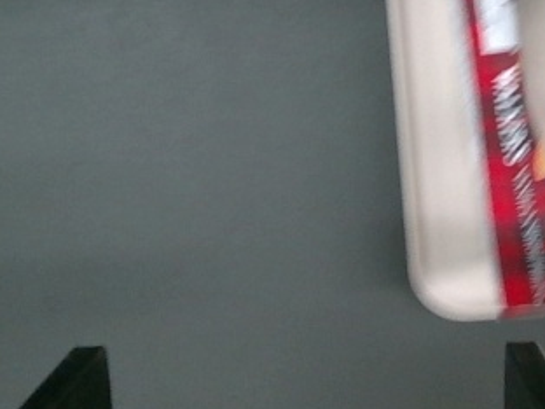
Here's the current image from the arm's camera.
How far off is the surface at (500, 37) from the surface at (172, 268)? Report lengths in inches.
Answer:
10.6 inches
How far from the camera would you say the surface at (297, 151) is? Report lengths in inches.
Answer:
16.9 inches
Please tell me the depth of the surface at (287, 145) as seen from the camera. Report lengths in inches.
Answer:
16.9 inches
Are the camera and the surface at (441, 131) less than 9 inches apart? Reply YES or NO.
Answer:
NO
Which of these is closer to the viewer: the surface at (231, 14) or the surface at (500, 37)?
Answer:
The surface at (500, 37)
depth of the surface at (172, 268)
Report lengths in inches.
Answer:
18.4 inches
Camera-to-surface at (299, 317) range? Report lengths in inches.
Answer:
18.1 inches
